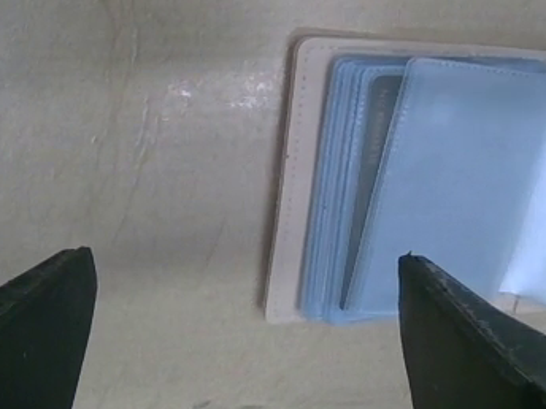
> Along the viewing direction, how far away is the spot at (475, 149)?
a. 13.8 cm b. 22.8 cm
b
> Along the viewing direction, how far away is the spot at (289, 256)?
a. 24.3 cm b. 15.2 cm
a
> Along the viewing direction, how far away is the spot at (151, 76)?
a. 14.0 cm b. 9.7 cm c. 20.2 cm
c
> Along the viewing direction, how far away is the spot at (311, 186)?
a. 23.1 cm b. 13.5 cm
a
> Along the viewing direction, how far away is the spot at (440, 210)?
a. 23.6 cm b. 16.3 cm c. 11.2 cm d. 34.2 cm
a
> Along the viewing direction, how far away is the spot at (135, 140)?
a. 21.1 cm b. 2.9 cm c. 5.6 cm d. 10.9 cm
a
